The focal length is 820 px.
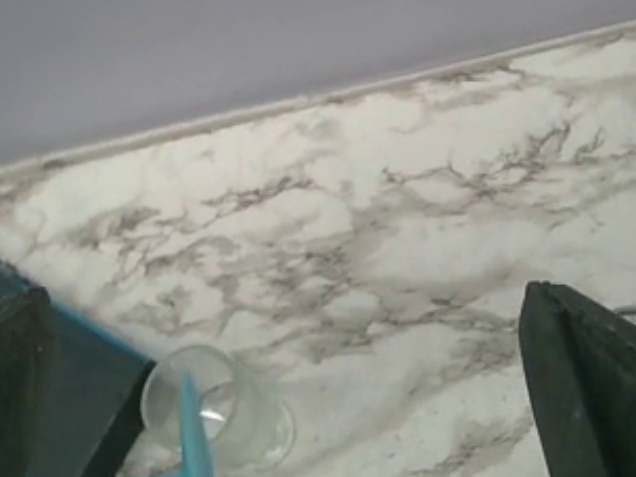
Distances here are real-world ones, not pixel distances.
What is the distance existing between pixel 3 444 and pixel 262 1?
0.546 meters

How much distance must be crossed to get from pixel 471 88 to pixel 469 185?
8.9 centimetres

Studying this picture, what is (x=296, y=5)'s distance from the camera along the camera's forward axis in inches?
24.94

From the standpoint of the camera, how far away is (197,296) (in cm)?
68.1

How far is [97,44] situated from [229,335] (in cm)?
26.1

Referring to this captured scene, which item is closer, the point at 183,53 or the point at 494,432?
the point at 494,432

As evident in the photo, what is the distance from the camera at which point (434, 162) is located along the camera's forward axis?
0.657 metres

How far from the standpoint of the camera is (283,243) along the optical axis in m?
0.673

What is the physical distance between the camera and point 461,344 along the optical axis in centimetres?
59.1

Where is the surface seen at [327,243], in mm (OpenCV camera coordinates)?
(8, 4, 659)

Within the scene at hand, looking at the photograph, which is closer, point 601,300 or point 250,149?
point 601,300

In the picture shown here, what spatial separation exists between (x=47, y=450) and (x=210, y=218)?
0.225m

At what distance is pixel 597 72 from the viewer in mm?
640

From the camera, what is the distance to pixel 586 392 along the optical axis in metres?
0.117

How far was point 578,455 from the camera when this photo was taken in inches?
4.77

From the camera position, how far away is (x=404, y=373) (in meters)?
0.596

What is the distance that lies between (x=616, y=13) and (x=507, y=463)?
0.362 m

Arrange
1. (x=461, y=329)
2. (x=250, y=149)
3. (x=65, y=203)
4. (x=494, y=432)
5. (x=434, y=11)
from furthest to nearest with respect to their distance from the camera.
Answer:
(x=65, y=203)
(x=250, y=149)
(x=434, y=11)
(x=461, y=329)
(x=494, y=432)

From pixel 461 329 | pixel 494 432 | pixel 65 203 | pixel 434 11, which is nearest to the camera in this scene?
pixel 494 432

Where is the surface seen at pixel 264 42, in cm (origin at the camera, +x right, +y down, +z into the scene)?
(-4.4, -16.2, 67.1)

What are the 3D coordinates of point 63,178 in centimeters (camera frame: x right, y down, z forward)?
(-24.3, -5.8, 78.4)

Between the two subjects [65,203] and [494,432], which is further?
[65,203]

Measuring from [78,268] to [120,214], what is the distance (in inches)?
2.39
